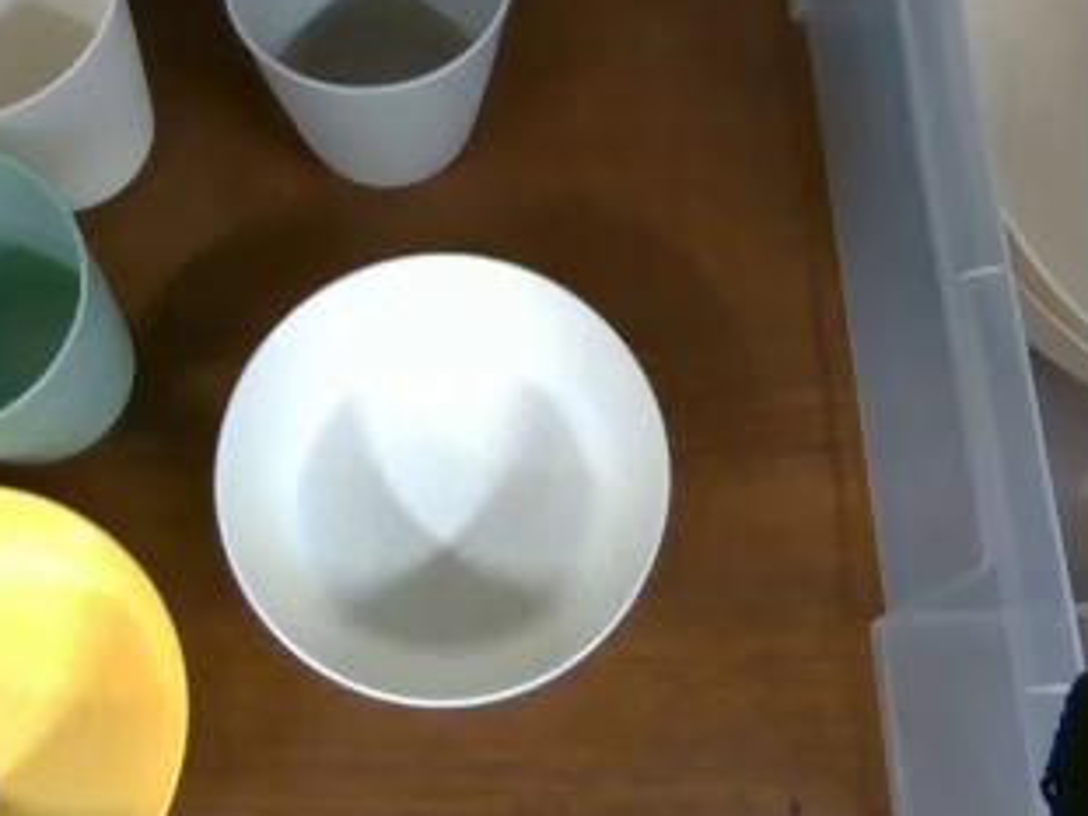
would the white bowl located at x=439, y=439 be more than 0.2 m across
no

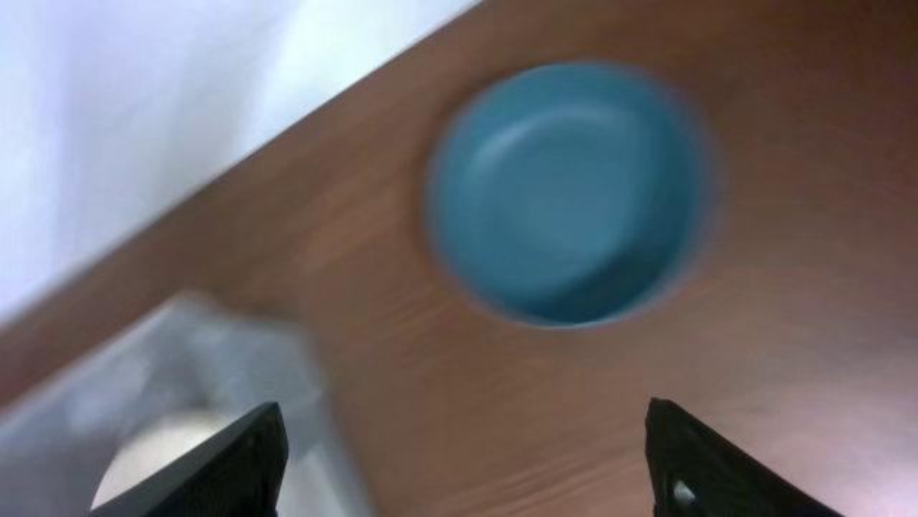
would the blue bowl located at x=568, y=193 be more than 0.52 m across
no

